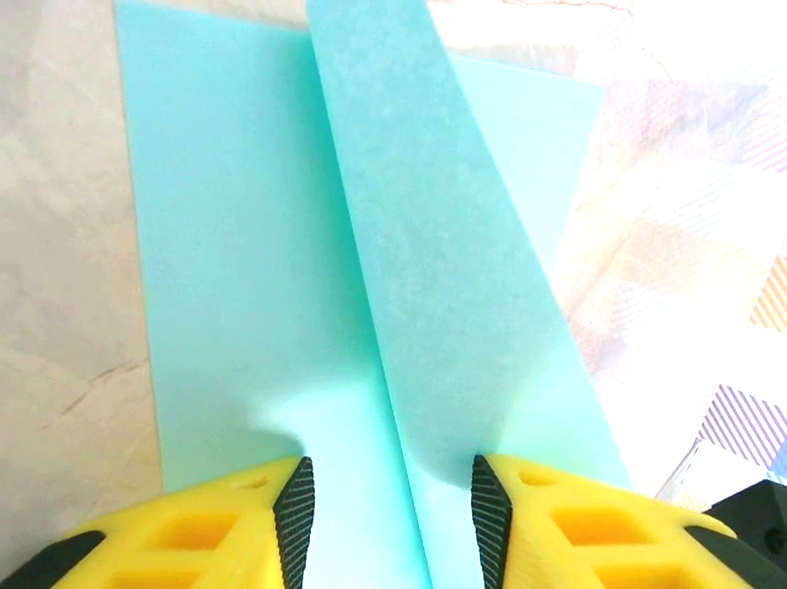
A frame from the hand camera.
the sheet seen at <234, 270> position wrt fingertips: Left by 2.2 cm, up by 4.6 cm and back by 0.6 cm.
